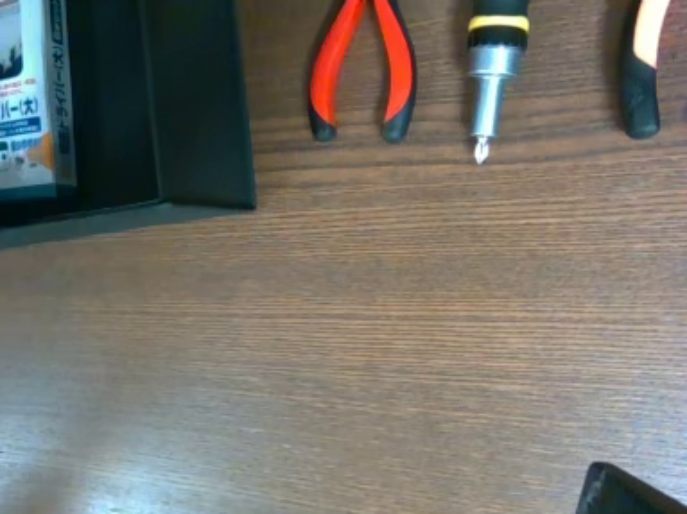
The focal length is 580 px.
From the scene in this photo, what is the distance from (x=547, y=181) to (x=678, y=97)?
0.192ft

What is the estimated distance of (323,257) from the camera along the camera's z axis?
0.300 metres

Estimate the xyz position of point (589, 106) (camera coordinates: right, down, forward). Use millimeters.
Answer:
(105, -65, 265)

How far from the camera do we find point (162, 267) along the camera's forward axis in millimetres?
328

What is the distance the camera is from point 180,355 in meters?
0.326

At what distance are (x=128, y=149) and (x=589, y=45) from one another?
0.241m

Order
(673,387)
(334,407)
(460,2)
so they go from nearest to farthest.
(673,387)
(460,2)
(334,407)

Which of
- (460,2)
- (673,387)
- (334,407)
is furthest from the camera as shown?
(334,407)

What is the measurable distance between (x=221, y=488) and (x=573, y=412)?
18.9cm

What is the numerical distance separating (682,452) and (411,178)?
0.166m

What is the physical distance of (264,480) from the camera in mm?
313

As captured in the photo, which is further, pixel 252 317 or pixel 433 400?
pixel 252 317

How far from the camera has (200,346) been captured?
0.322 metres

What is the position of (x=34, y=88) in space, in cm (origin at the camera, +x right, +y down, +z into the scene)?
(-17.7, -9.7, 32.0)

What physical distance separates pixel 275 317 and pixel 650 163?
7.31 inches

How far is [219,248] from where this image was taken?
317 mm

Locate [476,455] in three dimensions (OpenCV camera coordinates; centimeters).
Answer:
(6.3, 9.5, 28.1)

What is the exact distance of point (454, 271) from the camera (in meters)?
0.282

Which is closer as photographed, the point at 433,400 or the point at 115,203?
the point at 433,400

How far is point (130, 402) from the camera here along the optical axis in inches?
13.25

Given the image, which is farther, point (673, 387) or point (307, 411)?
point (307, 411)

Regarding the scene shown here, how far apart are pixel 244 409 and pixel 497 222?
6.46 inches

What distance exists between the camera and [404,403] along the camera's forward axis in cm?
29.0
